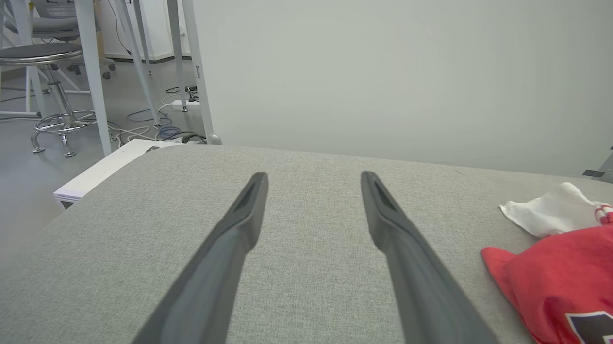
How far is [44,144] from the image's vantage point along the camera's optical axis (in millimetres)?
1112

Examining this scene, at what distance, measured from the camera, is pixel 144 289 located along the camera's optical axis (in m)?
0.231

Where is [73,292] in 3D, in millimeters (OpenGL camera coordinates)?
(-230, -120, -222)

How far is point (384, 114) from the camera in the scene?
64.1 centimetres

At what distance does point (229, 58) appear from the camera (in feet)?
2.021

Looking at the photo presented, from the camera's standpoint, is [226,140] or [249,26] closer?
[249,26]

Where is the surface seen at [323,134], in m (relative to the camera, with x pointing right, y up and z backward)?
(0.049, 0.114, -0.706)

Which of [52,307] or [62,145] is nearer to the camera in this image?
[52,307]

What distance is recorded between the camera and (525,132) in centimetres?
61.1

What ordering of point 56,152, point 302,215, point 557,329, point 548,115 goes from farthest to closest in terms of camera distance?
point 56,152 → point 548,115 → point 302,215 → point 557,329

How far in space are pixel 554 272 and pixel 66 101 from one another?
5.404 ft

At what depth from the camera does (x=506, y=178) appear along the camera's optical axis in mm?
453

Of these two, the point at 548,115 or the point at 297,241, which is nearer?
the point at 297,241

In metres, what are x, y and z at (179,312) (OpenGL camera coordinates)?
(-0.029, -0.032, -0.054)

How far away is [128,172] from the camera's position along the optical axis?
40.3cm

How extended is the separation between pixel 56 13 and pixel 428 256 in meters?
2.844

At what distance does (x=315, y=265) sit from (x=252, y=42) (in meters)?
0.559

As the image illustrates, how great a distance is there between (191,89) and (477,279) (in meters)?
1.981

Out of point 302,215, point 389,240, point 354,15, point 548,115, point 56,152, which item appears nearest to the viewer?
point 389,240

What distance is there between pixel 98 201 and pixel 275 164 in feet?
0.886

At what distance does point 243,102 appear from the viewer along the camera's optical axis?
2.246 feet

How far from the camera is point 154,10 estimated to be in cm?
234.9

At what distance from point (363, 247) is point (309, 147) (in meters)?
0.487
